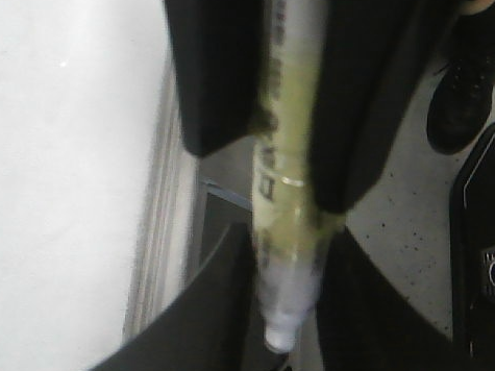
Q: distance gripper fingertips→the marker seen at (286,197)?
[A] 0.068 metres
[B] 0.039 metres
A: [B]
